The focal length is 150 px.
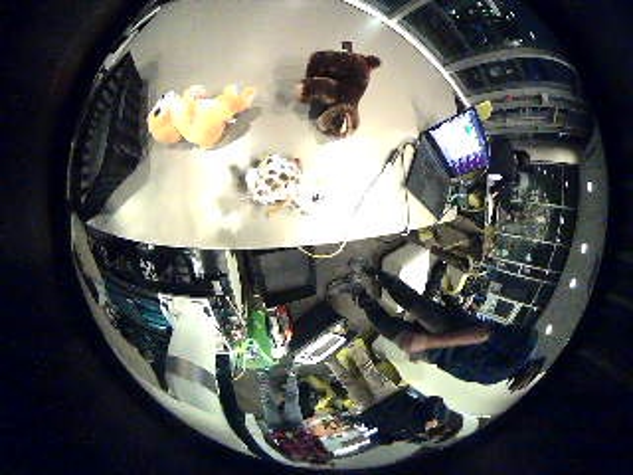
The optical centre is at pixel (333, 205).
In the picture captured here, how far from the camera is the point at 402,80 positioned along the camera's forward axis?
0.47 metres

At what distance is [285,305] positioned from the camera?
1.00m

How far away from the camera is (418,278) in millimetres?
1278

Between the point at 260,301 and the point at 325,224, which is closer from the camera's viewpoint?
the point at 325,224

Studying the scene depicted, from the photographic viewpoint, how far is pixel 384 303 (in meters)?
1.46

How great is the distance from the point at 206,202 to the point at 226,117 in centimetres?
16.9

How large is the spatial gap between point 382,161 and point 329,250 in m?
0.97

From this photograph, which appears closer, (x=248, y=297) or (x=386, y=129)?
(x=386, y=129)

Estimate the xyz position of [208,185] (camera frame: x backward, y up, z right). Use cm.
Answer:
(-23.5, 2.6, -25.3)

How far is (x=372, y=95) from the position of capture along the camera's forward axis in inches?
15.85

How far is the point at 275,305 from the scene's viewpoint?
31.99 inches

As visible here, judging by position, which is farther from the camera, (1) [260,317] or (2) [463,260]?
(2) [463,260]

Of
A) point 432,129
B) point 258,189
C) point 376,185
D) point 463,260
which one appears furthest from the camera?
point 463,260

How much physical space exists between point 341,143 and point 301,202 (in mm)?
197

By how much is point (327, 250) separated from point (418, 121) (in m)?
1.09

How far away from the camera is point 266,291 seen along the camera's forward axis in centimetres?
89.4

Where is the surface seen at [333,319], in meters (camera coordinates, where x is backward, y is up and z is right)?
(-0.962, -0.955, -0.023)

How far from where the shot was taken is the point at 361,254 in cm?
131.1

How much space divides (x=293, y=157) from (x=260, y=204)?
12.5 centimetres

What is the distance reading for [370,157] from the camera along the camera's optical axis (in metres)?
0.41

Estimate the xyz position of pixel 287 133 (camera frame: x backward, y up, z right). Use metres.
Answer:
(-0.302, 0.142, -0.106)

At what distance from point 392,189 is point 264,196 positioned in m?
0.39

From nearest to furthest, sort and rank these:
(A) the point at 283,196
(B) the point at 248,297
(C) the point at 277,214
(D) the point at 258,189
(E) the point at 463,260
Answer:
1. (D) the point at 258,189
2. (A) the point at 283,196
3. (C) the point at 277,214
4. (B) the point at 248,297
5. (E) the point at 463,260
